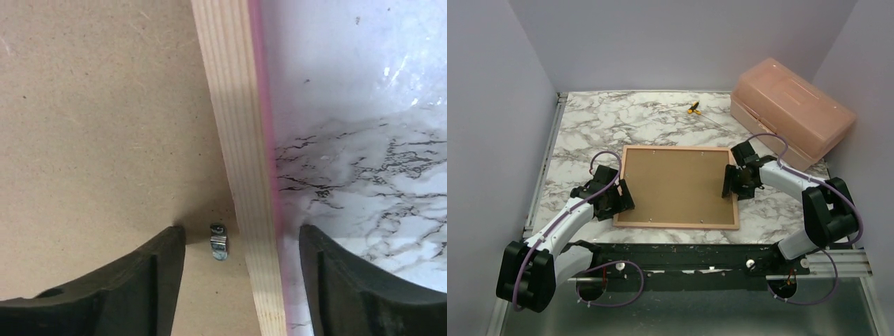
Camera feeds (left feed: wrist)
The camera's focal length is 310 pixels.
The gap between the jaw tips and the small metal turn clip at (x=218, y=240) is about 0.5in.
